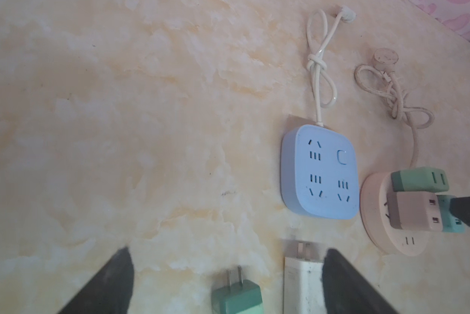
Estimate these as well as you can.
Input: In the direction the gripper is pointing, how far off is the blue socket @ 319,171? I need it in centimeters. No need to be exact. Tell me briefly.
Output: 17 cm forward.
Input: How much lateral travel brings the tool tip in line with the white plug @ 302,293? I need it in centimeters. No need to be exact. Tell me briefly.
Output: Roughly 8 cm to the right for the white plug @ 302,293.
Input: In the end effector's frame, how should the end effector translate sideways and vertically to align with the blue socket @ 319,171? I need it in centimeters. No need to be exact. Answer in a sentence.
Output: The alignment correction needed for the blue socket @ 319,171 in the gripper's own frame is 11 cm to the right and 9 cm down.
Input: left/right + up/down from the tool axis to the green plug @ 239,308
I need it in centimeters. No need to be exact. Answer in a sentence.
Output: Move the gripper 1 cm to the right and 15 cm down.
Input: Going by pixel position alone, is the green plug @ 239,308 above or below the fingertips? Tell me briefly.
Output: In the image, the green plug @ 239,308 is below the fingertips.
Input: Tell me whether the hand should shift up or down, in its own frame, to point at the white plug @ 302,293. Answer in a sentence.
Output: In the tool frame, the vertical direction toward the white plug @ 302,293 is down.
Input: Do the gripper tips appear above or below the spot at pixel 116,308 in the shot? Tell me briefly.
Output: The gripper tips appear above the spot at pixel 116,308 in the shot.
